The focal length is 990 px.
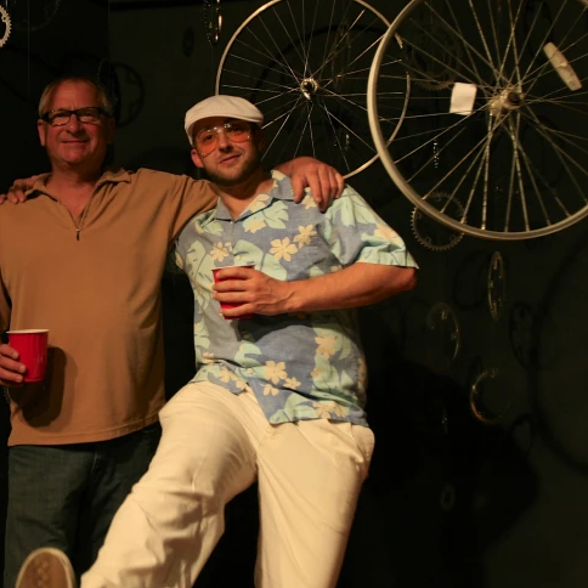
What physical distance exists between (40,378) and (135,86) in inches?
68.7

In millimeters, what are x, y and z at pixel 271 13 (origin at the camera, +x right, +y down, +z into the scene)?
(-87, -1072, 3846)

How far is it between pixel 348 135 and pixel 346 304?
1.25 metres

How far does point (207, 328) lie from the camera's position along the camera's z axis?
284cm

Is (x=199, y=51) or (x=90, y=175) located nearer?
(x=90, y=175)

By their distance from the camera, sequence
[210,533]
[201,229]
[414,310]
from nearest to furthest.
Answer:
[210,533]
[201,229]
[414,310]

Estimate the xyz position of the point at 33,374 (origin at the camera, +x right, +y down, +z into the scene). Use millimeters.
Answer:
(-706, 219, 2674)

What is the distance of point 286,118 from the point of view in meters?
3.81

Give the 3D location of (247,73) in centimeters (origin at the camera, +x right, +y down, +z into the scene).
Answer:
(-18, -85, 388)

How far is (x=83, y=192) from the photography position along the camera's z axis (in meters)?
3.09

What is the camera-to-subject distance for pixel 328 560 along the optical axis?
2483 mm

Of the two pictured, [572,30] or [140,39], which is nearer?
[572,30]

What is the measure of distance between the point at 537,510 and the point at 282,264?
1351 millimetres

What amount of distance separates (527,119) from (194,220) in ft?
3.79

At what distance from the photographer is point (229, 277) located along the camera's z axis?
2.52 meters

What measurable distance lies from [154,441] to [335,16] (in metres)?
1.75

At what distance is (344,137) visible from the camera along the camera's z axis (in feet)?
12.3

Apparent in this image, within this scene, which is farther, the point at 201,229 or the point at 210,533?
the point at 201,229

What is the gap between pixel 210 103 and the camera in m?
2.79

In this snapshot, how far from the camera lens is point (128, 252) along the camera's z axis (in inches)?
118

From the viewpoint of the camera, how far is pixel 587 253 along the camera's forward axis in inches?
128

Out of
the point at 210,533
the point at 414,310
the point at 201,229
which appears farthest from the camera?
the point at 414,310

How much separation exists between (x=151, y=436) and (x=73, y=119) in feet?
3.28
